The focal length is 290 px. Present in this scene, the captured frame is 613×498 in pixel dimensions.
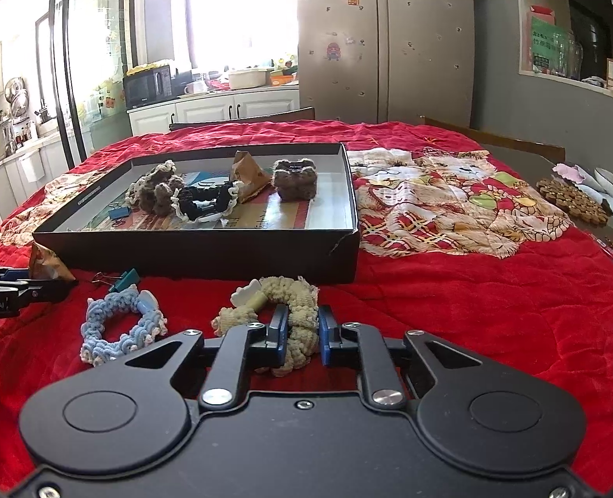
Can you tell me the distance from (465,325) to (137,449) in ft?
0.588

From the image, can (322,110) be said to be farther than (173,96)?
No

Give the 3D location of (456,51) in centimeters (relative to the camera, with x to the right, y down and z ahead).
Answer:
(76.6, -99.1, 106.8)

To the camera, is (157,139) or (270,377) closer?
(270,377)

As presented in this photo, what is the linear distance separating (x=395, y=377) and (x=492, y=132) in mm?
1554

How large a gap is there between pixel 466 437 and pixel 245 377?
5.2 cm

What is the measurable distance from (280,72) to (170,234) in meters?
1.927

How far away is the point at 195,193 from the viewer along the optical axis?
274mm

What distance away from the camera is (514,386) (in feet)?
0.165

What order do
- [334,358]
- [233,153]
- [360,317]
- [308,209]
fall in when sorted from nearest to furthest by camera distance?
[334,358] → [360,317] → [308,209] → [233,153]

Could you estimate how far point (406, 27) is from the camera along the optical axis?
104.3 centimetres

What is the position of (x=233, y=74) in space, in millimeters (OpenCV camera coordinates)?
(-491, -1177, 1662)

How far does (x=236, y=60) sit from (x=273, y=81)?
0.515 metres

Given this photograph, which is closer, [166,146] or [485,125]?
[166,146]

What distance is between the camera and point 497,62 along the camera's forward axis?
953mm

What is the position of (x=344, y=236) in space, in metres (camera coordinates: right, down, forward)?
(0.023, -0.008, 0.176)

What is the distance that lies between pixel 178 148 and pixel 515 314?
0.603 m

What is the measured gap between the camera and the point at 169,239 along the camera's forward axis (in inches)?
7.35

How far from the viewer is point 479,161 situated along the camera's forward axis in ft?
1.338

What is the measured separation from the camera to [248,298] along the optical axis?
15.6cm

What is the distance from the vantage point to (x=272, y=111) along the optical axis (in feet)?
5.592

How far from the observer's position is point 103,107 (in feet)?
5.395

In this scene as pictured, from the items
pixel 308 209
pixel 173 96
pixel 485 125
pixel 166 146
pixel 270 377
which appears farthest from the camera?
pixel 173 96
